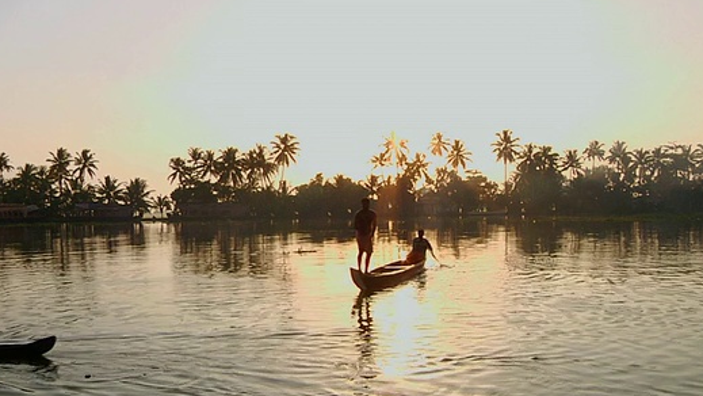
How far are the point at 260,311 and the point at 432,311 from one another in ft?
15.1

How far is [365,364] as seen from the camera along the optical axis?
12706 millimetres

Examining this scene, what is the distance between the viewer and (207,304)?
2066cm

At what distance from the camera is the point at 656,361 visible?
12694 millimetres

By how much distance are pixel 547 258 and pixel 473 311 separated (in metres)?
18.7

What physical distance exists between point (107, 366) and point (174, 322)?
482 cm

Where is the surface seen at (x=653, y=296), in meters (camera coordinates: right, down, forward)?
(8.73, 2.85, 20.91)

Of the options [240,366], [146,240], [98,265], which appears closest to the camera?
[240,366]

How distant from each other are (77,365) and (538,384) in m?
8.16

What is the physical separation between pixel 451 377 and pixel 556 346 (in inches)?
135

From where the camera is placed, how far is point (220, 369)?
41.0ft

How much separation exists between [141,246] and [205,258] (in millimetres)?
16428

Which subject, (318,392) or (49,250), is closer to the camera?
(318,392)

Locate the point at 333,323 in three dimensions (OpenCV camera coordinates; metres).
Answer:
(-0.43, 3.03, 17.23)

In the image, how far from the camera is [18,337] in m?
16.2

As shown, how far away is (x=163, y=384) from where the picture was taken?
37.7ft

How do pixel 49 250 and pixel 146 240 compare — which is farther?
pixel 146 240

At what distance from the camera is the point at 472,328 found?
16.2 meters

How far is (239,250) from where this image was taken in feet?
158

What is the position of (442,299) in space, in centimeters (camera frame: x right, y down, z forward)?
(271, 303, 2146)

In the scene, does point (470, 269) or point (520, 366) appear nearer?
point (520, 366)

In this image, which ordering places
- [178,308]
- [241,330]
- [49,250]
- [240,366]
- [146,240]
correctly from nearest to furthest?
[240,366]
[241,330]
[178,308]
[49,250]
[146,240]

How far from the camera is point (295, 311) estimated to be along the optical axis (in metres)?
19.2
